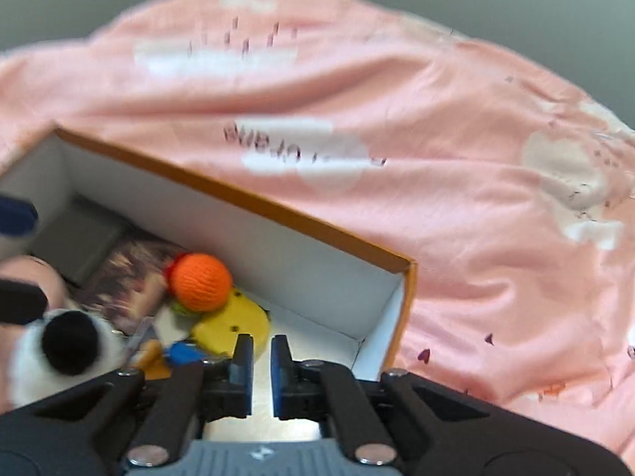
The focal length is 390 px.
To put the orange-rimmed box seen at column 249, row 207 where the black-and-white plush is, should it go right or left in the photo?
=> Left.
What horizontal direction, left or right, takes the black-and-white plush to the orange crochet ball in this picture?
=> Right.
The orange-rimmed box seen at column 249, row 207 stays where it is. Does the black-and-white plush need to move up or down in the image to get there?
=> Up.
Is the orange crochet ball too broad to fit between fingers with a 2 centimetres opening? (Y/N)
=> Y.
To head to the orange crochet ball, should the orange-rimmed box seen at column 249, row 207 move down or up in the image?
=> Down.
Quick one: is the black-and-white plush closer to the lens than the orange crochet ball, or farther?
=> Closer.
